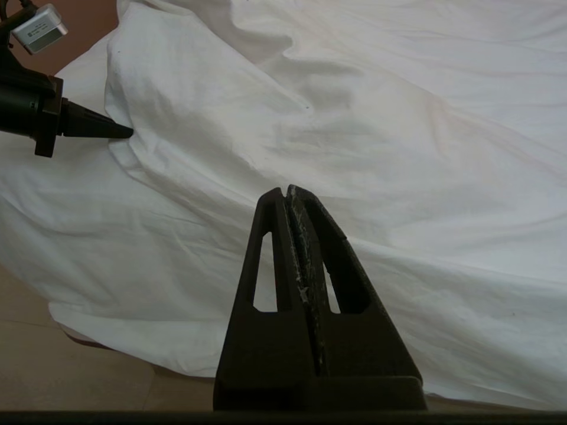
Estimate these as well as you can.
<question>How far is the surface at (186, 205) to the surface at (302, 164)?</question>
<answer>134 mm</answer>
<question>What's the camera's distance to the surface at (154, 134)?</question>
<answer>395 mm</answer>
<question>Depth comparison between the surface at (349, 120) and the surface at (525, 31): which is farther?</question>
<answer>the surface at (525, 31)</answer>
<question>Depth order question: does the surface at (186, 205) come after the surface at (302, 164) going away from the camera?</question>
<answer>yep</answer>
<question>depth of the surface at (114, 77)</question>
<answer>408 mm</answer>
